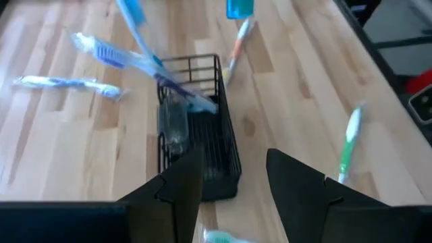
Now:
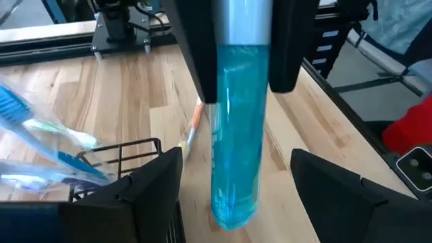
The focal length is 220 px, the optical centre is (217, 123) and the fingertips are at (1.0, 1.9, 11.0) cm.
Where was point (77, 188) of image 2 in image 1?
[161, 82]
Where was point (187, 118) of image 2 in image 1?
[228, 50]
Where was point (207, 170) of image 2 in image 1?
[244, 93]
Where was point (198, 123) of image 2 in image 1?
[238, 54]
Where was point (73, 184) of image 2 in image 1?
[159, 79]
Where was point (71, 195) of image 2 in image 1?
[158, 85]
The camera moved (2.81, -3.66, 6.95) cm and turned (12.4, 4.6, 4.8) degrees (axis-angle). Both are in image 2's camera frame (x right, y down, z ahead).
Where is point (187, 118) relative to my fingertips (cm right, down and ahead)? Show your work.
Match in image 1: (228, 50)
Lens distortion: small
Without the rotation = (228, 50) rotated by (-12.4, -4.6, -4.8) degrees = (206, 100)
Shift in x = 206 - 187 = 19 px
Pixels from centre = 206 - 217 = -11 px
Depth = (focal length · move right - pixels from centre · move ahead) / shift = (220 · 2.81 - (-11) · 6.95) / 19 = (618.2 - (-76.45)) / 19 = 694.65 / 19 = 36.6 cm
Right of the camera = (x - centre x) · depth / focal length = (187 - 217) · 36.6 / 220 = -5.0 cm
Down from the camera = (y - centre y) · depth / focal length = (118 - 123) · 36.6 / 220 = -0.8 cm
From the fingertips = (right, down, depth) - fingertips = (-5.0, -0.8, 36.6) - (1.0, 1.9, 11.0) = (-6.0, -2.7, 25.6) cm
Is that point where the fingertips would close? no
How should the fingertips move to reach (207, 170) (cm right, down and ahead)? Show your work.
Match in image 1: (244, 93)
Lens distortion: small
Without the rotation = (244, 93) rotated by (-12.4, -4.6, -4.8) degrees = (225, 139)
Shift in y = 139 - 170 = -31 px
Pixels from centre = 139 - 123 = 16 px
Depth = (focal length · move down - pixels from centre · move ahead) / shift = (220 · (-3.66) - 16 · 6.95) / (-31) = (-805.2 - 111.2) / (-31) = -916.4 / (-31) = 29.6 cm
Right of the camera = (x - centre x) · depth / focal length = (207 - 217) · 29.6 / 220 = -1.3 cm
Down from the camera = (y - centre y) · depth / focal length = (170 - 123) · 29.6 / 220 = 6.3 cm
From the fingertips = (right, down, depth) - fingertips = (-1.3, 6.3, 29.6) - (1.0, 1.9, 11.0) = (-2.3, 4.4, 18.6) cm
Is that point where the fingertips would close? no
